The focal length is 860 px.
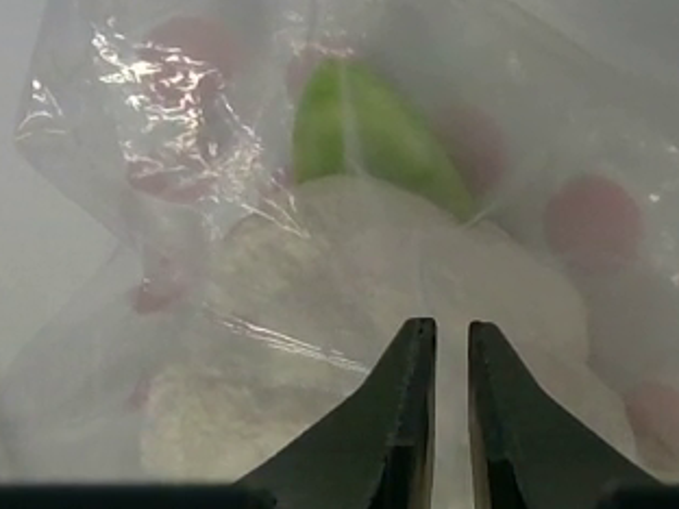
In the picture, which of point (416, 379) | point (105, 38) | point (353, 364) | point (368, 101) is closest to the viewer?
point (416, 379)

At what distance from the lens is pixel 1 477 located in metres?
0.384

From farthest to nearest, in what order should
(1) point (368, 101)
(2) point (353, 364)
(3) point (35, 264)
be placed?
(3) point (35, 264) → (1) point (368, 101) → (2) point (353, 364)

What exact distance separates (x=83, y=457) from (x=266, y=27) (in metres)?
0.206

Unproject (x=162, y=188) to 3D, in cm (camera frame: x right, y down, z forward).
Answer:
(-5.7, -2.2, 28.9)

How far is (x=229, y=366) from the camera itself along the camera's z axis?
20.1cm

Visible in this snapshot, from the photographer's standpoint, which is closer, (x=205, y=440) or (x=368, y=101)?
(x=205, y=440)

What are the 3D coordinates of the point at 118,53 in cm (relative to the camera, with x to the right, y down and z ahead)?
(-6.9, -6.4, 28.1)

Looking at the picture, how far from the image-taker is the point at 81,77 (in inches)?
11.63

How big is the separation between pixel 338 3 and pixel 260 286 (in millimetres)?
81

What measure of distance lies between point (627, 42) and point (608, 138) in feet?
0.076

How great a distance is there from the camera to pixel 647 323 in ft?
0.674

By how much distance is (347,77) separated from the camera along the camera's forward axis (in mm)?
229

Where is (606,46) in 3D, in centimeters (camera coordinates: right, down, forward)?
(6.2, -4.9, 19.2)

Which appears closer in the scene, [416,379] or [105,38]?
[416,379]

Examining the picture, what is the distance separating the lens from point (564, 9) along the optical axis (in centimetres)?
19.5

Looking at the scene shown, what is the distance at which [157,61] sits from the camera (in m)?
0.272

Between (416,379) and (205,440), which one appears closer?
(416,379)

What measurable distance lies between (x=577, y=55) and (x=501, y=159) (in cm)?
3.4

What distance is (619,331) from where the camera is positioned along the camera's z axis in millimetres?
210

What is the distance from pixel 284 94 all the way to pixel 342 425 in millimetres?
164

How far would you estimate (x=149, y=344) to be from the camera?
0.321 m

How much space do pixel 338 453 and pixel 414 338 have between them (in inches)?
1.89
